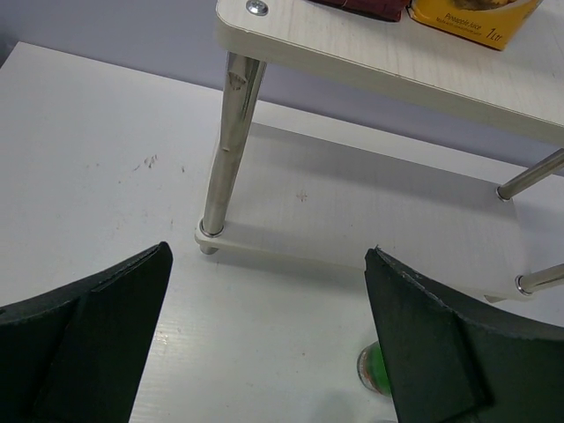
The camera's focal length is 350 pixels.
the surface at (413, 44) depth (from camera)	0.20 metres
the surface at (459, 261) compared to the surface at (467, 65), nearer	the surface at (467, 65)
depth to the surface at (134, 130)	0.53 metres
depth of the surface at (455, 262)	0.49 metres
